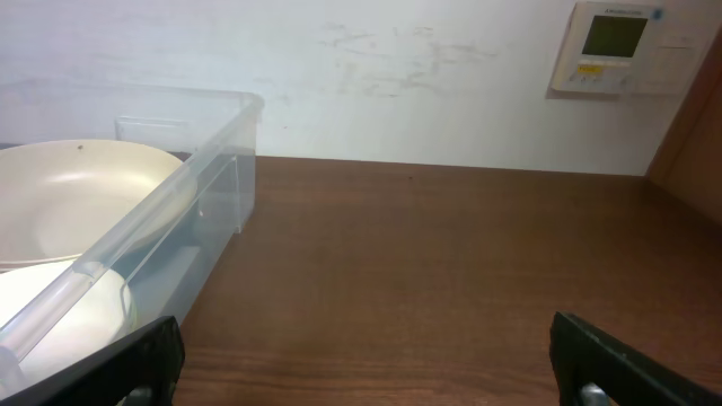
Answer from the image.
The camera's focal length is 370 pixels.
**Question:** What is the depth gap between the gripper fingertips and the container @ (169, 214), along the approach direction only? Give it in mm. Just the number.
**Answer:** 141

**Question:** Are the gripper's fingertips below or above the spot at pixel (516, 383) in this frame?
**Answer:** above

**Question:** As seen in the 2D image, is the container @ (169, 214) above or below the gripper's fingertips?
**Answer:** above

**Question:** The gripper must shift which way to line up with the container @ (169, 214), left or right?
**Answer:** left

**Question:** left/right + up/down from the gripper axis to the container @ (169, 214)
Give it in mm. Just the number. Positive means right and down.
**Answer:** -124, 36

